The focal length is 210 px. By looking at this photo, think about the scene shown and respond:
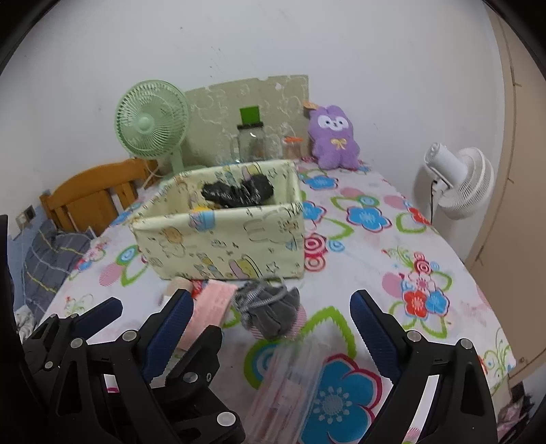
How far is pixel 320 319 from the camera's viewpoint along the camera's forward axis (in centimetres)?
19.4

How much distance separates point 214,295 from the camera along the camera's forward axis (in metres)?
0.22

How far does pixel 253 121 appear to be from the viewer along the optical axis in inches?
19.25

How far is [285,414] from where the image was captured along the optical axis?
0.12 m

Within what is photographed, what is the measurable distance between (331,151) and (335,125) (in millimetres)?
85

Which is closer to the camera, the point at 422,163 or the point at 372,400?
the point at 372,400

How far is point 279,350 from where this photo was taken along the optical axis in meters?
0.17

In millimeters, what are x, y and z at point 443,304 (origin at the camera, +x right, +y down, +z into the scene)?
(201, 82, 173)

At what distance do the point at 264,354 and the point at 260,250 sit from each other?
0.10 metres

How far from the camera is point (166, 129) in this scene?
413 millimetres

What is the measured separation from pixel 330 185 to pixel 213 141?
42.8cm

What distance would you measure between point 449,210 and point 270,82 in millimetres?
723

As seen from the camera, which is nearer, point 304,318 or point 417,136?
point 304,318

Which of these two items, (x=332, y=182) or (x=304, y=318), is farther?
(x=332, y=182)

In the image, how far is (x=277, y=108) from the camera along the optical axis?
22.74 inches

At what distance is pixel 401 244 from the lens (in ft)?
0.88

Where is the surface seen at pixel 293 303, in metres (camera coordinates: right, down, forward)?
(0.022, 0.066, 0.193)

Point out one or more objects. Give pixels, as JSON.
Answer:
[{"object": "blurred clear packet", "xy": [286, 386]}]
